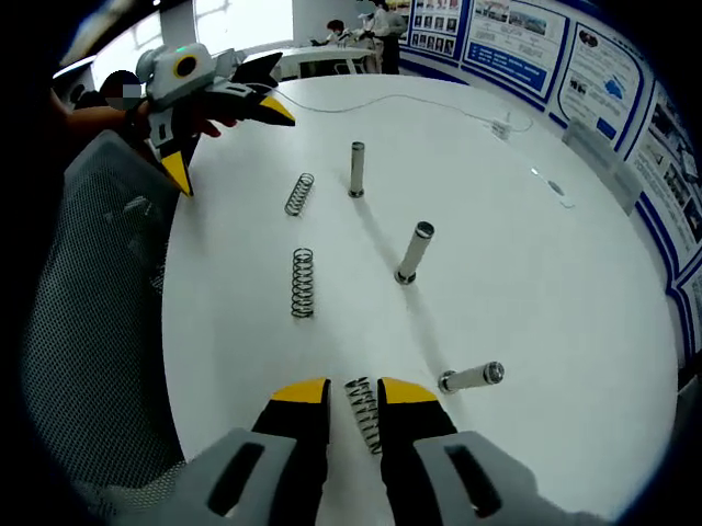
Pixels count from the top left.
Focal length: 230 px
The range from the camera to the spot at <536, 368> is five inches.
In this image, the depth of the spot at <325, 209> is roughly eight inches.
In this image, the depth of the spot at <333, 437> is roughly five inches.
